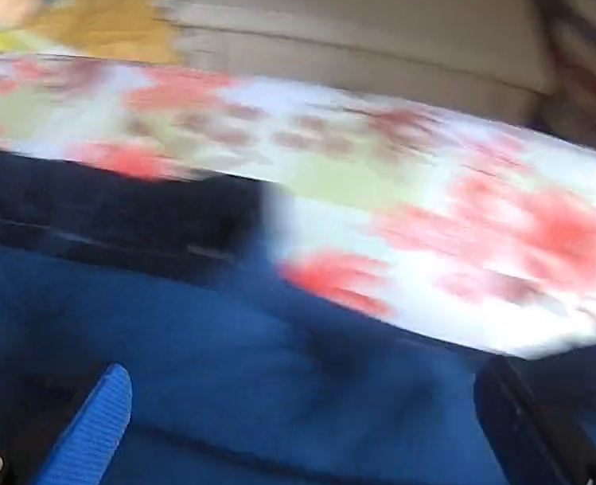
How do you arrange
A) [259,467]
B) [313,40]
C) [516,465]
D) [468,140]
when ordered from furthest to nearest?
[313,40], [468,140], [259,467], [516,465]

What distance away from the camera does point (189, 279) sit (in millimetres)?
157

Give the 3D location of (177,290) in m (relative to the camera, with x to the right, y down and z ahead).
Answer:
(-0.038, 0.015, 0.153)

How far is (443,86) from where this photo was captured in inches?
24.06

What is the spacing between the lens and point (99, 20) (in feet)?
2.136

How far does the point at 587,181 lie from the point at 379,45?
40.8 centimetres

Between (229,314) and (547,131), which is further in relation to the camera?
(547,131)

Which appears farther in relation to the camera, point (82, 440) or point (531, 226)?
point (531, 226)

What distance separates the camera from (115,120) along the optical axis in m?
0.271

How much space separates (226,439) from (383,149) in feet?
0.591

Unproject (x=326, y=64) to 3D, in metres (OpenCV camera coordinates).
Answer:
(0.038, -0.239, 0.634)

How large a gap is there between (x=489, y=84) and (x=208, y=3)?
1.330 feet

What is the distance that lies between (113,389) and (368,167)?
183 millimetres

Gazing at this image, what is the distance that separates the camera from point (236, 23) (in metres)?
0.619

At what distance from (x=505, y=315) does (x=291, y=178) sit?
4.85 inches

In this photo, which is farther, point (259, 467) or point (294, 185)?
point (294, 185)

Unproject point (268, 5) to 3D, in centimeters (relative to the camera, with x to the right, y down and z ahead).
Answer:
(-4.2, -33.1, 63.2)

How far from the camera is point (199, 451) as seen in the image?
131mm

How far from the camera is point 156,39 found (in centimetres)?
63.4

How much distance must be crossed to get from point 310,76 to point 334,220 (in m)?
0.476

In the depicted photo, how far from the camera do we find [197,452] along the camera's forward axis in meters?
0.131

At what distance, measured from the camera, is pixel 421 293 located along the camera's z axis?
212mm

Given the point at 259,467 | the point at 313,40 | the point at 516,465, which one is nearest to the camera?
the point at 516,465
